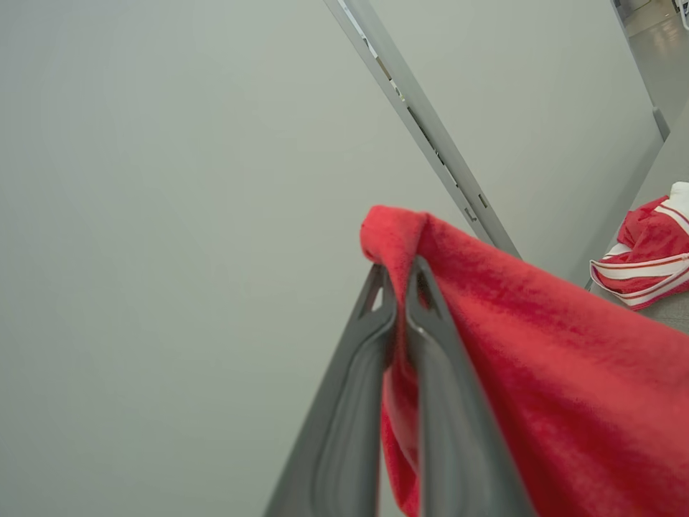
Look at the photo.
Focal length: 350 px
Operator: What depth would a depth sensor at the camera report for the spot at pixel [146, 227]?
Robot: It's 50.4 cm away.
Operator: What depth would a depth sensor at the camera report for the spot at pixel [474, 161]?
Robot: It's 76.5 cm away.
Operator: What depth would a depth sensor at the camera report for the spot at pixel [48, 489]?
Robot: It's 46.2 cm away.
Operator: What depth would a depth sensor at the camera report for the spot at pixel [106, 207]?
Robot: It's 48.2 cm away.
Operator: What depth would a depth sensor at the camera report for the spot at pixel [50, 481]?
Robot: It's 46.3 cm away.
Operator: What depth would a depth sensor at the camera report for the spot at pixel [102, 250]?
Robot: It's 48.2 cm away.
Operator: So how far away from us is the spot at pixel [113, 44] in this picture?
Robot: Approximately 47.6 cm.
